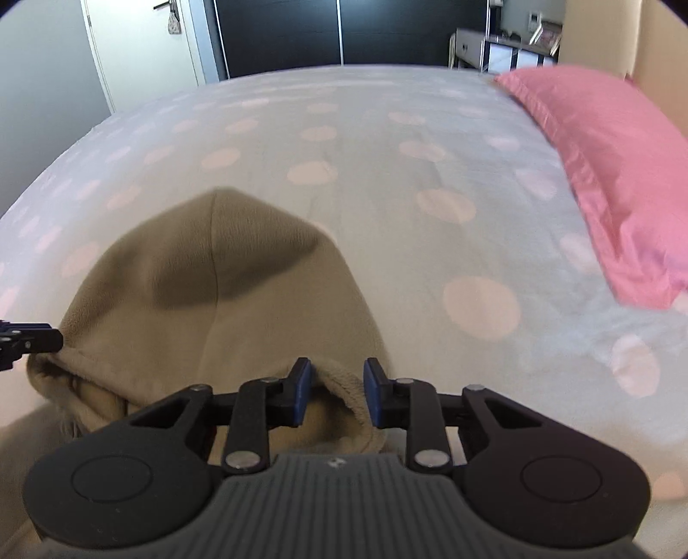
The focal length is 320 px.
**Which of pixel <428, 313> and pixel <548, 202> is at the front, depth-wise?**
pixel <428, 313>

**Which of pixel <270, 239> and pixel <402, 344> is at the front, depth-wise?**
pixel <270, 239>

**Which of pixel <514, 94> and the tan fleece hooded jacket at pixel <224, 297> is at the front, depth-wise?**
the tan fleece hooded jacket at pixel <224, 297>

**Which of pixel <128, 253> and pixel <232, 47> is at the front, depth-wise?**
pixel <128, 253>

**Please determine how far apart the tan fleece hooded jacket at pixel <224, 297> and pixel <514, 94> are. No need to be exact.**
96 centimeters

